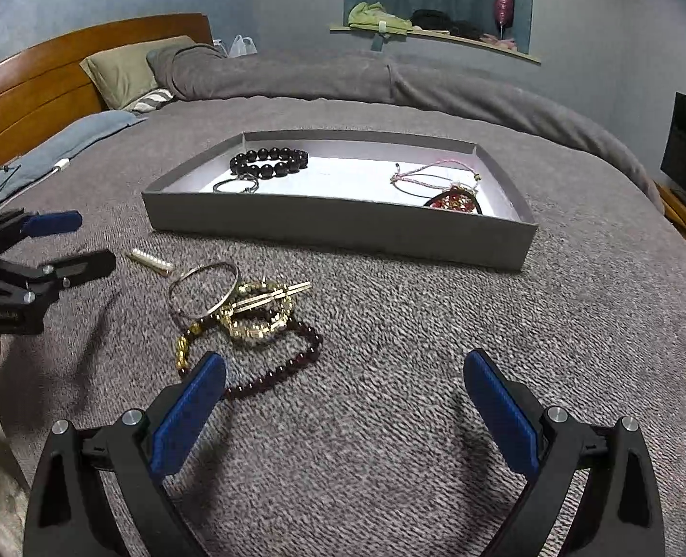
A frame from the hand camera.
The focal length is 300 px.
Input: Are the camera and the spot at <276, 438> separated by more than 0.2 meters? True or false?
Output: False
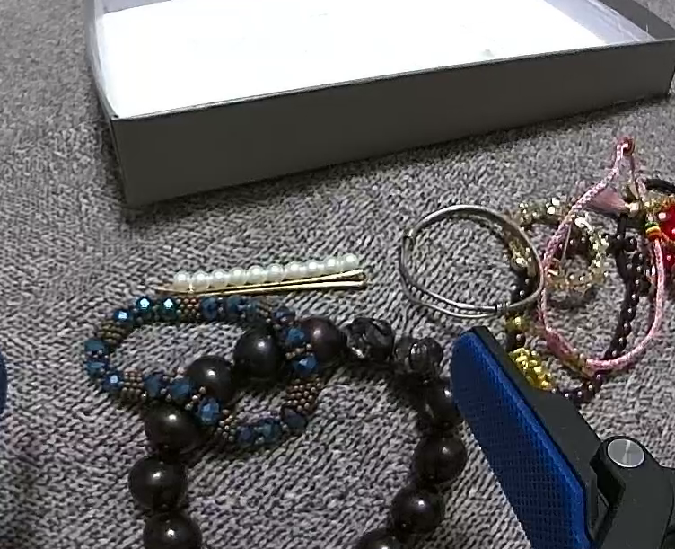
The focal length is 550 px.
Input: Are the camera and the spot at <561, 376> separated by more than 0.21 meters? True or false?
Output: False
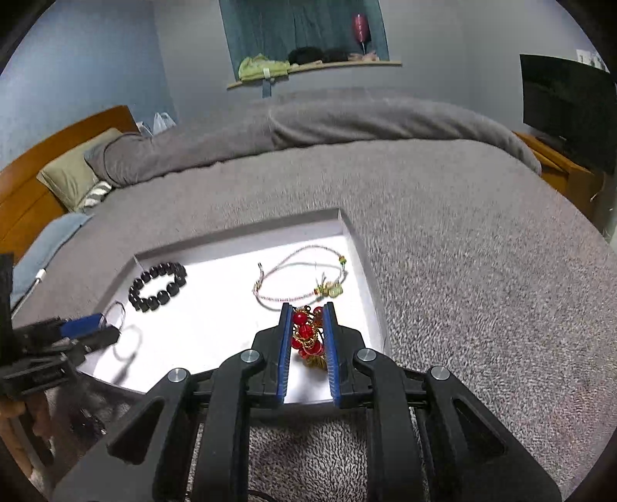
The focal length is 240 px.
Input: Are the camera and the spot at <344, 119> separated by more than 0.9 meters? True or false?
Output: False
